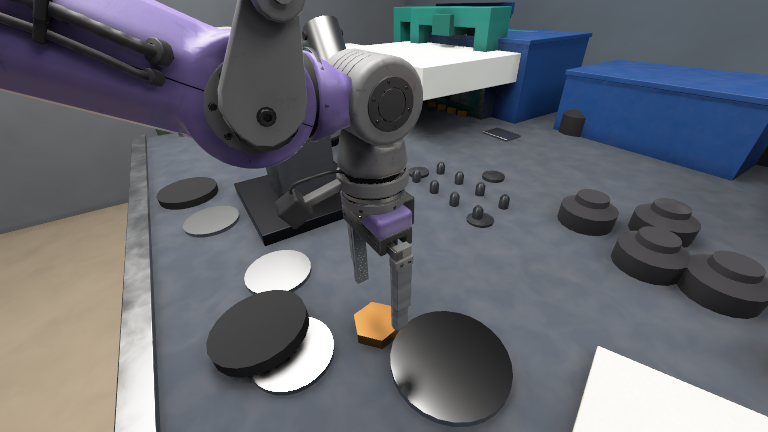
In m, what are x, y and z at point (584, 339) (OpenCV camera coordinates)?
(0.269, 0.166, 0.437)

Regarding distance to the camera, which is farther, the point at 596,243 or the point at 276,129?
the point at 596,243

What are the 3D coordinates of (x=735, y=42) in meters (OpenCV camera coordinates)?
(1.398, -0.690, 1.296)

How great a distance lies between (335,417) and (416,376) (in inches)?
4.02

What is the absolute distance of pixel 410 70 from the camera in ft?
0.807

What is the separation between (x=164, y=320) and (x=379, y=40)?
2.887m

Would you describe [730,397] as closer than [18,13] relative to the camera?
No

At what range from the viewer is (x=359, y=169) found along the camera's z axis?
0.912ft

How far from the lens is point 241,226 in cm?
68.4

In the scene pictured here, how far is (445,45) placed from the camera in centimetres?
131.7

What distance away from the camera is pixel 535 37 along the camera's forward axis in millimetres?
1098

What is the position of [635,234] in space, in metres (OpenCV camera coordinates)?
(0.422, 0.031, 0.547)

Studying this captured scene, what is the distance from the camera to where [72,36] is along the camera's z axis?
0.478 ft

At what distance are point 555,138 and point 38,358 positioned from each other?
7.007ft

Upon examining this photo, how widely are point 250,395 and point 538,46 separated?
122.8 centimetres

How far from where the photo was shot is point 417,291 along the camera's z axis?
1.699 ft

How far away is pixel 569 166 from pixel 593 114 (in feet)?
0.861

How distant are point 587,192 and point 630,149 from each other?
465 millimetres

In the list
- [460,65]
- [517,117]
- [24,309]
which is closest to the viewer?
[460,65]

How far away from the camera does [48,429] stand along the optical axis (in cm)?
109.2

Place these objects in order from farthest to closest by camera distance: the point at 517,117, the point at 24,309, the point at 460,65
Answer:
1. the point at 24,309
2. the point at 517,117
3. the point at 460,65

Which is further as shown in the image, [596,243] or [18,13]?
[596,243]

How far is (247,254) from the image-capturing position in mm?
607
